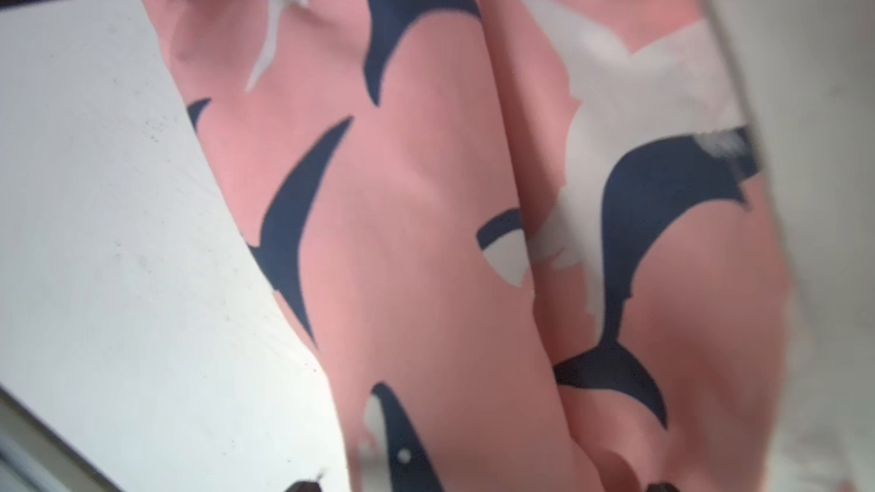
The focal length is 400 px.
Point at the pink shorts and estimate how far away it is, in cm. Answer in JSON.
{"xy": [464, 105], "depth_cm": 10.0}
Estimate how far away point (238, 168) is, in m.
0.102
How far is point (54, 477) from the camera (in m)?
0.199
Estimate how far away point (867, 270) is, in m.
0.127
